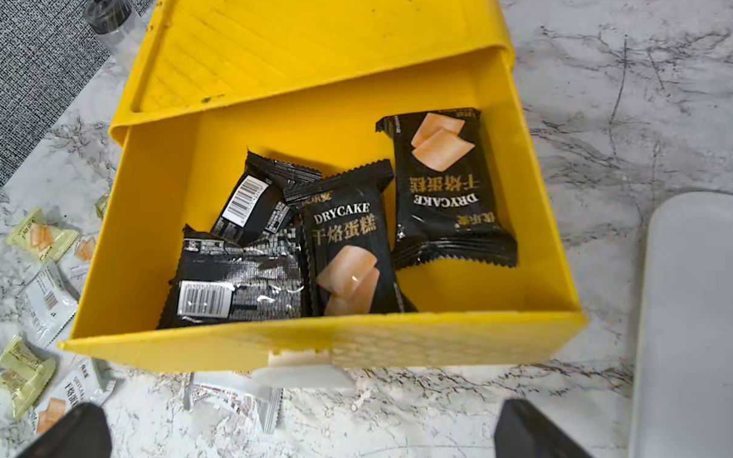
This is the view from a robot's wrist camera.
Of point (546, 320) and point (79, 340), the lower depth value goes to point (546, 320).
Of point (15, 234) and point (603, 365), the one sitting further away is point (15, 234).
The depth at point (27, 432) is 36.8 cm.
The camera sees point (163, 311) at a depth of 19.9 cm.
The image puts point (527, 283) at a depth of 18.0 cm.
The actual distance between point (27, 432) and point (15, 234) is close to 22.5 cm.
